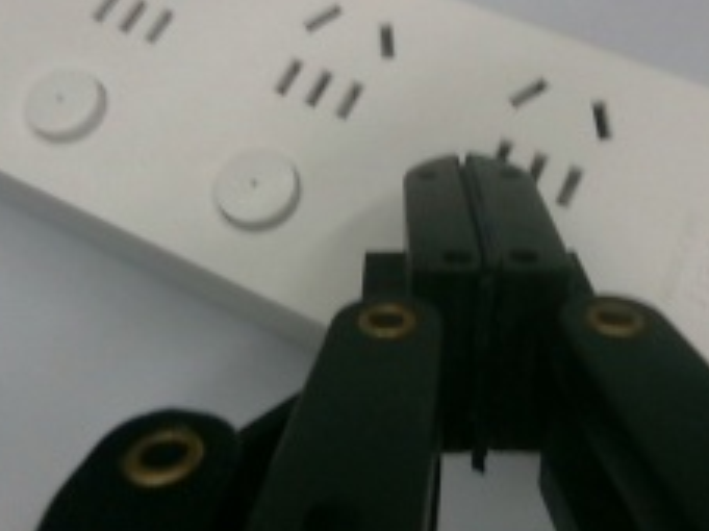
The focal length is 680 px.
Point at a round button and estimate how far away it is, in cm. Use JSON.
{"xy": [257, 188], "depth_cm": 11.6}
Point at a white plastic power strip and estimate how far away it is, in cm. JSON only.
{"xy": [201, 82], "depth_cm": 12.6}
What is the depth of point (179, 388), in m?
0.137
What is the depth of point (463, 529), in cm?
12.5
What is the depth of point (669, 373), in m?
0.068
